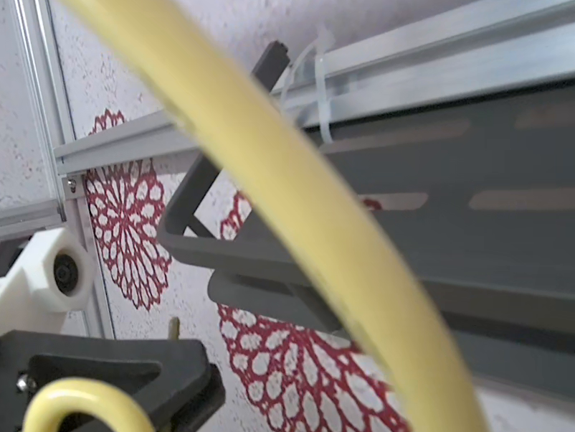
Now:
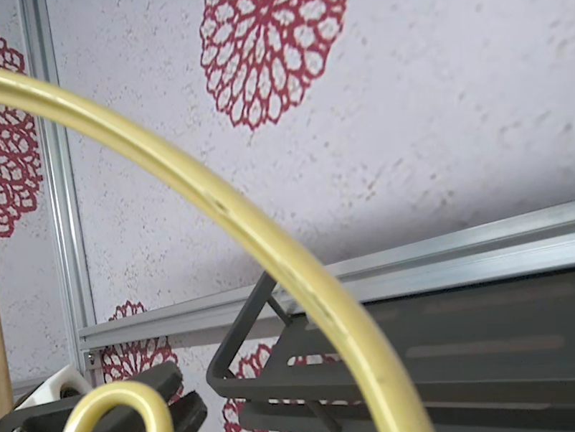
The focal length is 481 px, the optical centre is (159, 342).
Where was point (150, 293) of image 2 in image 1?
[130, 97]
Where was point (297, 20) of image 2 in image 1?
out of view
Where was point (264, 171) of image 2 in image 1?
out of view
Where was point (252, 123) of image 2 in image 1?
out of view
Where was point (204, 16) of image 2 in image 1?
out of view
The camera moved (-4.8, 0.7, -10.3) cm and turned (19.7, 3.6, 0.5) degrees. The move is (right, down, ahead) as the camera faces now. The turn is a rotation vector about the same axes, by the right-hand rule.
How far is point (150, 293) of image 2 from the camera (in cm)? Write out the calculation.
Same point in image 1: (130, 97)
Lens distortion: small, but non-square pixels can throw off triangulation
Estimated depth: about 60.9 cm
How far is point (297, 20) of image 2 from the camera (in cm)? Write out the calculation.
Same point in image 1: out of view, so can't triangulate
Estimated depth: about 37.6 cm
